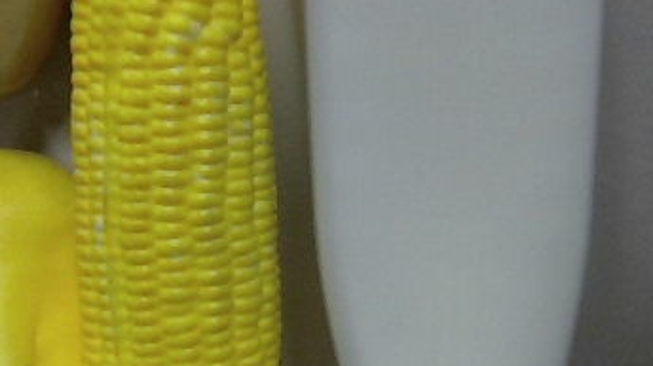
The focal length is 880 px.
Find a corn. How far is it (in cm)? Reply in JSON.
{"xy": [171, 116], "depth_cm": 20.7}
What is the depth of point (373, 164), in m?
0.11
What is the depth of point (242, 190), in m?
0.22
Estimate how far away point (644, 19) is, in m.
0.24
